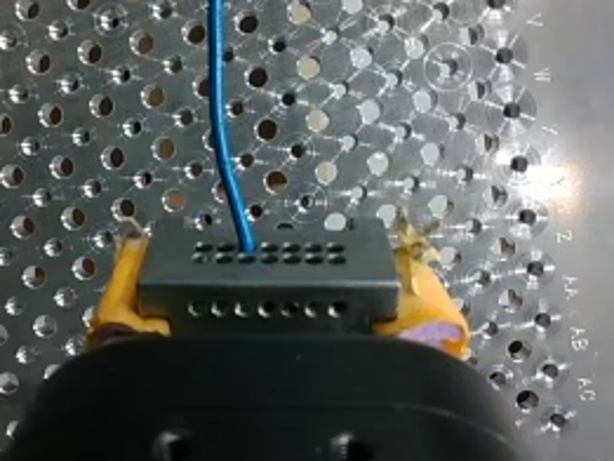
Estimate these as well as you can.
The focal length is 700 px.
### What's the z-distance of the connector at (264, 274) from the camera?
Approx. 11.5 cm.

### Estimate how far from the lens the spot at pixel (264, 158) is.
Approx. 26.6 cm.

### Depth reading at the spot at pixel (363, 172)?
Approx. 26.7 cm.

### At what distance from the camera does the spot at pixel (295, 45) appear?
Approx. 26.1 cm.

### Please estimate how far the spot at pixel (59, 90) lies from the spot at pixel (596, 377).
Approx. 23.2 cm.

